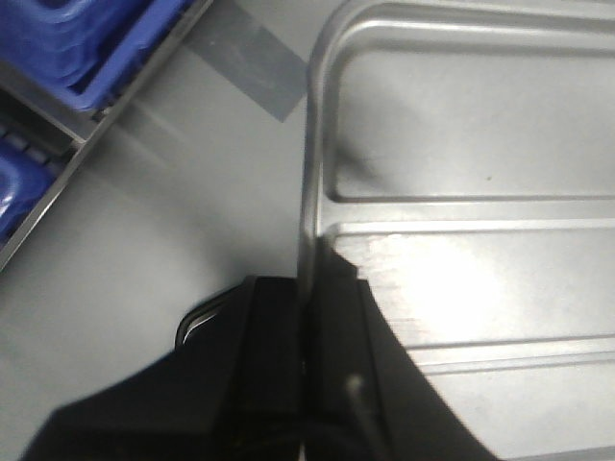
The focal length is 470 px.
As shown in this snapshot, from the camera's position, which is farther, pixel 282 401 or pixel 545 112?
pixel 545 112

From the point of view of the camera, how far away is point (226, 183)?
979 mm

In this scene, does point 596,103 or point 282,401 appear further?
point 596,103

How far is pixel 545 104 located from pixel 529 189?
1.08 inches

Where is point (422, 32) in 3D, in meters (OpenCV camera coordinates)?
(0.035, -0.049, 0.133)

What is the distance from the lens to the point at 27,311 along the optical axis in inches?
37.63

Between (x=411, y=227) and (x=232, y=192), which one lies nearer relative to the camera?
(x=411, y=227)

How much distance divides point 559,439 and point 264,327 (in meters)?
0.155

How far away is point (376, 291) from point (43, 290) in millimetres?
976

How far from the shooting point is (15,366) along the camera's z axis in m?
0.960

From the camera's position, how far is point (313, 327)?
9.1 centimetres

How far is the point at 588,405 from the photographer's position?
0.591 feet

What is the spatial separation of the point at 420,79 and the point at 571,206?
0.232ft

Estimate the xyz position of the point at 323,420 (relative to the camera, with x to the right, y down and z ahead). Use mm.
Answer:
(4, 31, 69)

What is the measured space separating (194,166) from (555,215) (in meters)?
0.857

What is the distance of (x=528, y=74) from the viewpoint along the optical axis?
0.487 feet

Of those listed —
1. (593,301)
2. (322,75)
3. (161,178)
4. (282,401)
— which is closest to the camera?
(282,401)

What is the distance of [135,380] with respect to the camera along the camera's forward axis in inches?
2.68

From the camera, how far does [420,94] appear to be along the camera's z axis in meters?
0.142

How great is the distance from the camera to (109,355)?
981 millimetres

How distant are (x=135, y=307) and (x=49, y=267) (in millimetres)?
185

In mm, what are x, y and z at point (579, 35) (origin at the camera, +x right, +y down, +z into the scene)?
(86, -53, 145)

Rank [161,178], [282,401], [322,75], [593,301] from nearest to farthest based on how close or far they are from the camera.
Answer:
[282,401] → [322,75] → [593,301] → [161,178]
